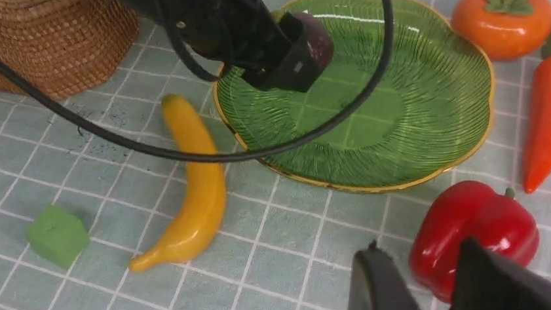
Q1. How far into the scene is the small green cube at 57,234, counting from the camera?
A1. About 19.6 in.

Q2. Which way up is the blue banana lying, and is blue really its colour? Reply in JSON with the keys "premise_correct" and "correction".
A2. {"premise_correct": false, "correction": "The banana is yellow, not blue; it lies on its side on the tiled surface."}

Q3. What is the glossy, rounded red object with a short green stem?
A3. It looks like a red bell pepper.

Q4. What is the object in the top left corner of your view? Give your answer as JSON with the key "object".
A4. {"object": "woven brown basket"}

Q5. What's the grasp width for the small green cube at 57,234?
A5. About 1.9 in.

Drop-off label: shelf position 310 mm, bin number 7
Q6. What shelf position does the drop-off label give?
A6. The label gives a shelf position of 310 mm.

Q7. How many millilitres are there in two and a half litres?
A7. There are 2,500 millilitres in two and a half litres.

